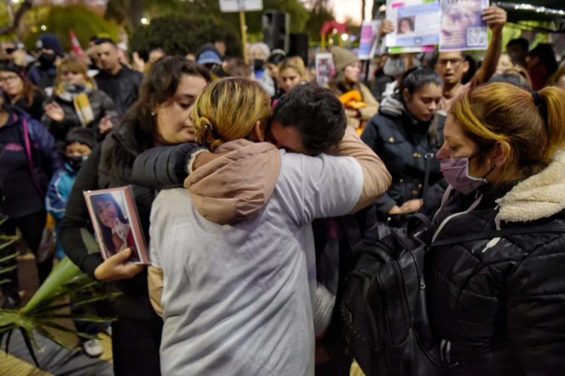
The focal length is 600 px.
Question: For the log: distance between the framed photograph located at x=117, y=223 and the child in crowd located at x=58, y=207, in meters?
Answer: approx. 1.27 m

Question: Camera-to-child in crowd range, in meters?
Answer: approx. 2.96 m

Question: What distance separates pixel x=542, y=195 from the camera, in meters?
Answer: approx. 1.48 m

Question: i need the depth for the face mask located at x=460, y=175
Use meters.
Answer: approx. 1.62 m

